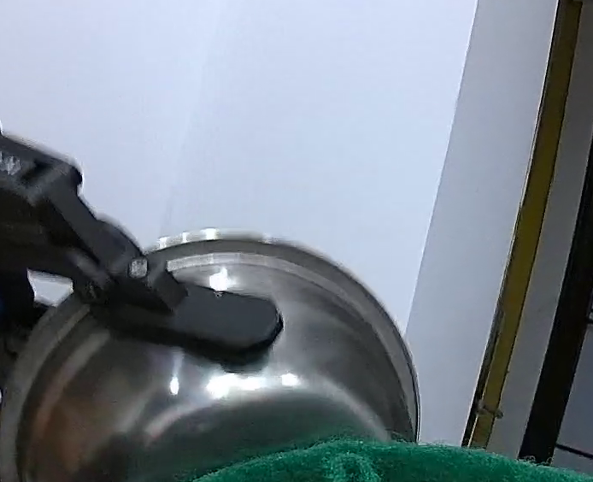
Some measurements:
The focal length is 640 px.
depth from camera for the spot at pixel (358, 32)
Give it in inches. approximately 31.7 inches
depth from camera for the spot at pixel (68, 365)
Give it in inches. approximately 6.6 inches
depth from camera for the spot at pixel (416, 317)
Give it in inches. approximately 27.6 inches
depth from camera for the spot at pixel (571, 182)
Give it in inches. approximately 86.6 inches
